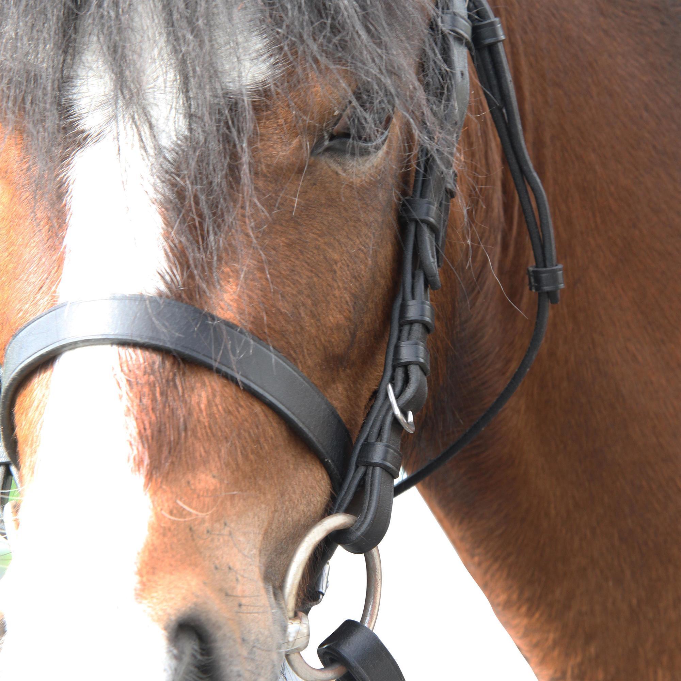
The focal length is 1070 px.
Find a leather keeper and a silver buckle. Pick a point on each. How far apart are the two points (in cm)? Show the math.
Leather keeper: pixel (380, 457), depth ≈ 48.7 cm
Silver buckle: pixel (399, 413), depth ≈ 49.5 cm
Difference in the image plane ≈ 2.1 cm
Depth difference = 49.5 − 48.7 = 0.8 cm
Total distance = √(difference in the image plane² + depth difference²) = √(2.1² + 0.8²) = 2.2 cm
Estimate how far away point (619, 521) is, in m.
0.637
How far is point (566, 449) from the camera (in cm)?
63.8
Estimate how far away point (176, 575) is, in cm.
41.6
